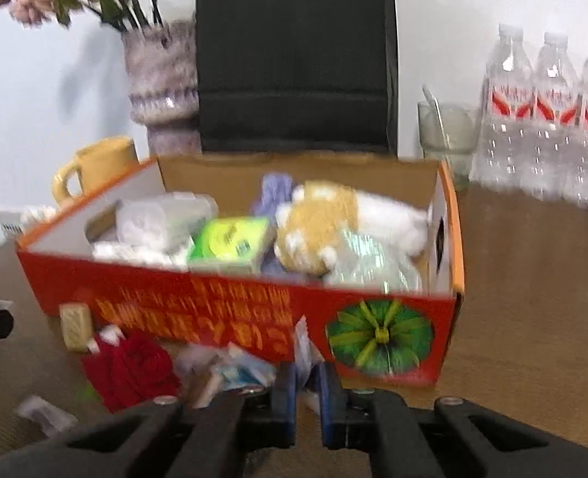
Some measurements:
[request] What's the depth of the point at x=345, y=137 in this frame in mm? Format: JSON
[reply] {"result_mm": 474}
[request] is the point at x=69, y=5 further away than 220 mm from cam
Format: JSON
[reply] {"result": true}
[request] Who is nearer to the camera, the point at x=177, y=333 or the point at x=157, y=393? Format: JSON
[reply] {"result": "point at x=157, y=393"}
[request] closest to cam between the point at x=226, y=122 and the point at x=240, y=233? Format: JSON
[reply] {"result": "point at x=240, y=233"}
[request] Compute the depth of the point at x=20, y=412 in camera coordinates. (Unit: mm) Format: JSON
[reply] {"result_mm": 213}
